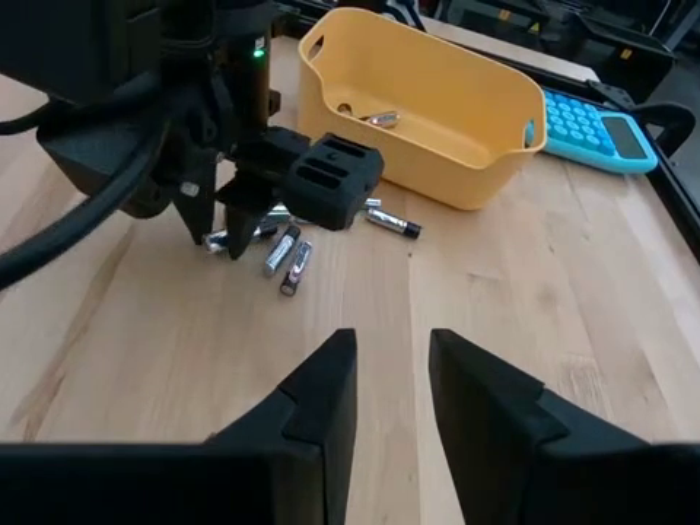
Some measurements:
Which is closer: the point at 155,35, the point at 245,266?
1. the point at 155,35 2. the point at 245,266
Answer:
1. the point at 155,35
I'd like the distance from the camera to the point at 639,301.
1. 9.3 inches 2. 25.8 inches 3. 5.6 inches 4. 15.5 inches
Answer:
4. 15.5 inches
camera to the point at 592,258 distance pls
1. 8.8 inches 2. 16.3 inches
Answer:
2. 16.3 inches
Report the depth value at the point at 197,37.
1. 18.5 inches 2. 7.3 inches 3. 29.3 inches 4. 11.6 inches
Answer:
2. 7.3 inches
